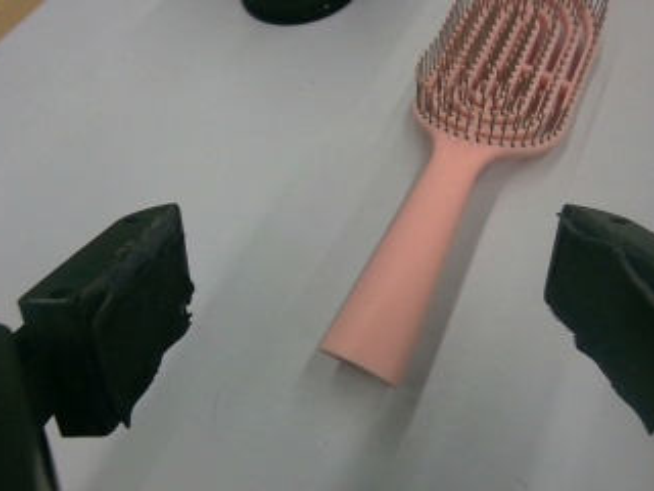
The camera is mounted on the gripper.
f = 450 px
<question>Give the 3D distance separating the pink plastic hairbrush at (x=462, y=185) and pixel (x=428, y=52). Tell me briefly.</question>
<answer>The distance from the pink plastic hairbrush at (x=462, y=185) to pixel (x=428, y=52) is 8.1 cm.</answer>
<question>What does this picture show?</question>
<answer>A pink hairbrush lies on a pale surface between two dark gripper jaws, with part of a dark object at the top edge.</answer>
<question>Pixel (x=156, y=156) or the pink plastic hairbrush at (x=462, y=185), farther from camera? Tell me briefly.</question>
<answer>Of pixel (x=156, y=156) and the pink plastic hairbrush at (x=462, y=185), the camera is farther from pixel (x=156, y=156).</answer>
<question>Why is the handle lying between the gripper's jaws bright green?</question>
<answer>It isn't green; it's pink.</answer>
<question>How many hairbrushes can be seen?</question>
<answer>Just one.</answer>
